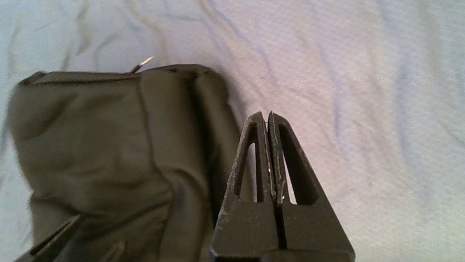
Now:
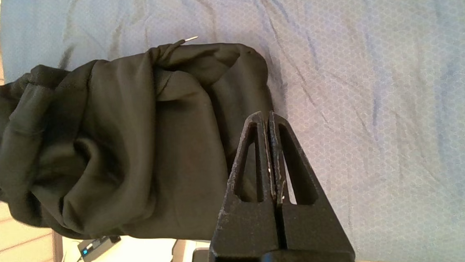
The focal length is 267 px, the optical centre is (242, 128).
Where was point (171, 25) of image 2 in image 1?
[120, 52]
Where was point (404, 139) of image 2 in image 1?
[368, 147]
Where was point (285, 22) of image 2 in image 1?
[236, 39]
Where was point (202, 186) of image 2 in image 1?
[172, 219]
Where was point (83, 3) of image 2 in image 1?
[23, 36]
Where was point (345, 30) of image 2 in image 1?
[298, 41]
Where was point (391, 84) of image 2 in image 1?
[349, 93]
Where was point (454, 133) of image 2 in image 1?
[415, 136]
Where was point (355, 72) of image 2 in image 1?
[312, 84]
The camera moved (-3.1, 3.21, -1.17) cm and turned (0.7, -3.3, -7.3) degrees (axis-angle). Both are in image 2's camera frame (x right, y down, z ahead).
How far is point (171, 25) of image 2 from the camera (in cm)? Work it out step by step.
Match in image 1: (120, 52)
Lens distortion: small
With the camera's turn undone = (120, 52) rotated by (-0.7, 3.3, 7.3) degrees = (149, 44)
Disparity in x = 149 - 171 = -22 px
Pixels from centre = 149 - 242 = -93 px
Depth = (focal length · move right - pixels from centre · move ahead) / disparity = (267 · (-3.1) - (-93) · (-1.17)) / (-22) = (-827.7 - 108.81) / (-22) = -936.51 / (-22) = 42.6 cm
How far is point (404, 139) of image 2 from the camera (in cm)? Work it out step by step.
Match in image 1: (368, 147)
Lens distortion: small
With the camera's turn undone = (368, 147) rotated by (-0.7, 3.3, 7.3) degrees = (384, 168)
Disparity in y = 168 - 139 = 29 px
Pixels from centre = 168 - 128 = 40 px
Depth = (focal length · move down - pixels from centre · move ahead) / disparity = (267 · 3.21 - 40 · (-1.17)) / 29 = (857.07 - (-46.8)) / 29 = 903.87 / 29 = 31.2 cm
